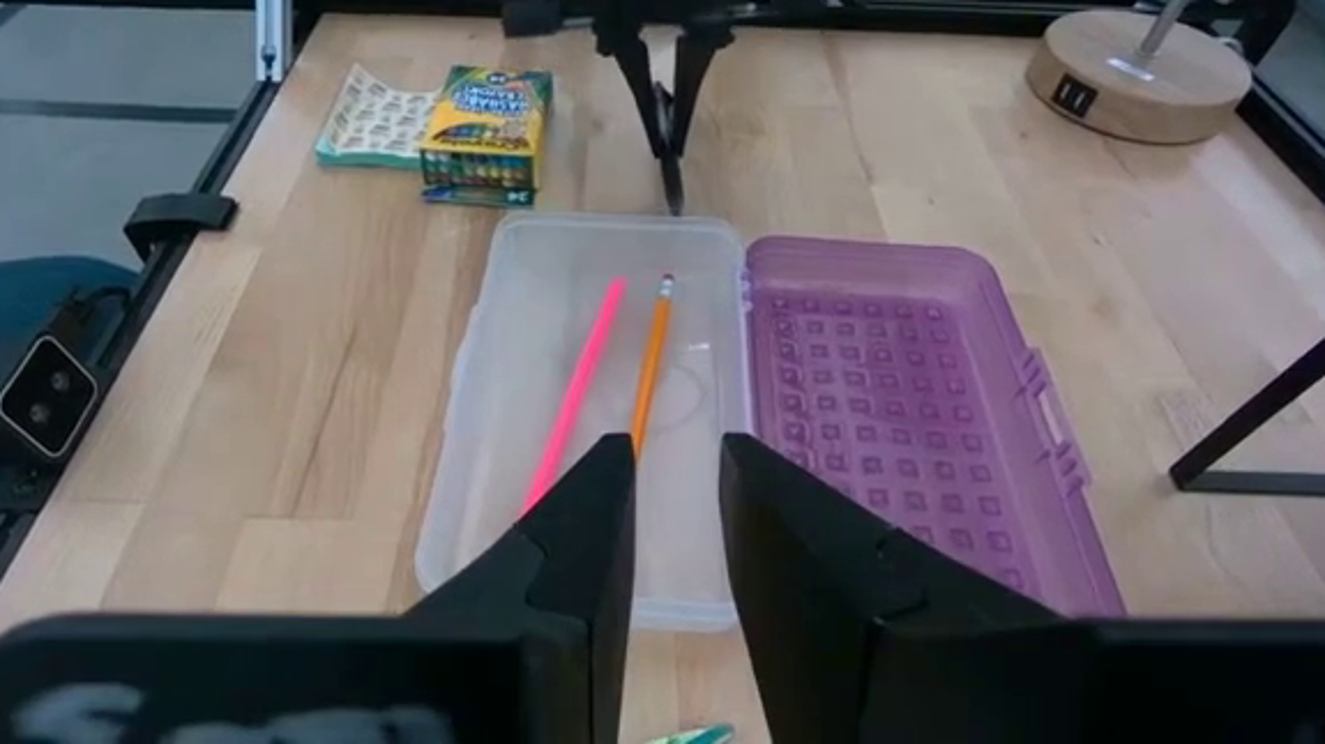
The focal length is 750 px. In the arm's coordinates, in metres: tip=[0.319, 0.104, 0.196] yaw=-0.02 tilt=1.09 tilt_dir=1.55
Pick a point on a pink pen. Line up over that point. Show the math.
Pink pen: at (591, 353)
Going straight down, the gripper lands: below the picture
Offset right in the picture ~ -0.018 m
Offset up in the picture ~ 0.192 m
Picture right, in the arm's axes = (cos(yaw), sin(yaw)) = (cos(-0.02), sin(-0.02)) = (1.000, -0.020)
Picture up, in the arm's axes = (-sin(yaw), cos(yaw)) = (0.020, 1.000)
Move = offset right * picture right + offset up * picture up = -0.018 * (1.000, -0.020) + 0.192 * (0.020, 1.000) = (-0.014, 0.192) m
Target = tip + move = (0.319, 0.104) + (-0.014, 0.192) = (0.305, 0.296) m
Length of the move = sqrt((-0.014)**2 + 0.192**2) = 0.193 m
Lined up before moving (within 0.02 m)? 0.193 >= 0.02, so no
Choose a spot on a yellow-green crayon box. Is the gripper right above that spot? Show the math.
Yellow-green crayon box: at (489, 118)
Going straight down, the gripper lands: below the picture
Offset right in the picture ~ -0.084 m
Offset up in the picture ~ 0.366 m
Picture right, in the arm's axes = (cos(yaw), sin(yaw)) = (cos(-0.02), sin(-0.02)) = (1.000, -0.020)
Picture up, in the arm's axes = (-sin(yaw), cos(yaw)) = (0.020, 1.000)
Move = offset right * picture right + offset up * picture up = -0.084 * (1.000, -0.020) + 0.366 * (0.020, 1.000) = (-0.077, 0.368) m
Target = tip + move = (0.319, 0.104) + (-0.077, 0.368) = (0.242, 0.472) m
Length of the move = sqrt((-0.077)**2 + 0.368**2) = 0.376 m
Lined up (within 0.02 m)? 0.376 >= 0.02, so no
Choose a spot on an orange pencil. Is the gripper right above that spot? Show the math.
Orange pencil: at (669, 282)
Going straight down, the gripper lands: below the picture
Offset right in the picture ~ 0.026 m
Offset up in the picture ~ 0.242 m
Picture right, in the arm's axes = (cos(yaw), sin(yaw)) = (cos(-0.02), sin(-0.02)) = (1.000, -0.020)
Picture up, in the arm's axes = (-sin(yaw), cos(yaw)) = (0.020, 1.000)
Move = offset right * picture right + offset up * picture up = 0.026 * (1.000, -0.020) + 0.242 * (0.020, 1.000) = (0.031, 0.241) m
Target = tip + move = (0.319, 0.104) + (0.031, 0.241) = (0.350, 0.345) m
Length of the move = sqrt(0.031**2 + 0.241**2) = 0.243 m
Lined up (within 0.02 m)? 0.243 >= 0.02, so no
